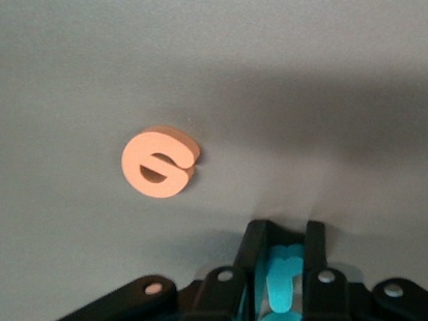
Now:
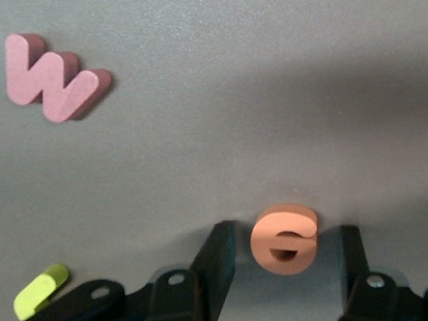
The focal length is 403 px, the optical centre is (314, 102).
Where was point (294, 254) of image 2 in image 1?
[163, 179]
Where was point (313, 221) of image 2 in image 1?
[193, 154]
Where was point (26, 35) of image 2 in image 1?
out of view
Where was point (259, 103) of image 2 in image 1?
[184, 19]
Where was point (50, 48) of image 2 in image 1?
out of view
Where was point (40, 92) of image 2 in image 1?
out of view
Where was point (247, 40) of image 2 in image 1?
out of view
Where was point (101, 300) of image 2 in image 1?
on the gripper
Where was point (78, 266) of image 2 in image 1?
out of view
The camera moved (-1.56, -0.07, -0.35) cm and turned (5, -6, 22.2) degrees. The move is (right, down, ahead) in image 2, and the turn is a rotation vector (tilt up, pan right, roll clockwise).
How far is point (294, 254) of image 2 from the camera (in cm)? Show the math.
Match in image 1: (163, 179)
Lens distortion: small
Without the rotation = (163, 179) rotated by (-5, 6, -22.2) degrees = (252, 256)
Disparity in x = 252 - 294 = -42 px
Pixels from centre = 252 - 314 = -62 px
Depth = (focal length * move right - pixels from centre * move ahead) / disparity = (403 * (-1.56) - (-62) * (-0.35)) / (-42) = (-628.68 - 21.7) / (-42) = -650.38 / (-42) = 15.5 cm
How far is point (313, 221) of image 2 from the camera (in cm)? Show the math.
Match in image 1: (193, 154)
Lens distortion: small
Without the rotation = (193, 154) rotated by (-5, 6, -22.2) degrees = (270, 222)
Disparity in x = 270 - 313 = -43 px
Pixels from centre = 270 - 314 = -44 px
Depth = (focal length * move right - pixels from centre * move ahead) / disparity = (403 * (-1.56) - (-44) * (-0.35)) / (-43) = (-628.68 - 15.4) / (-43) = -644.08 / (-43) = 15.0 cm
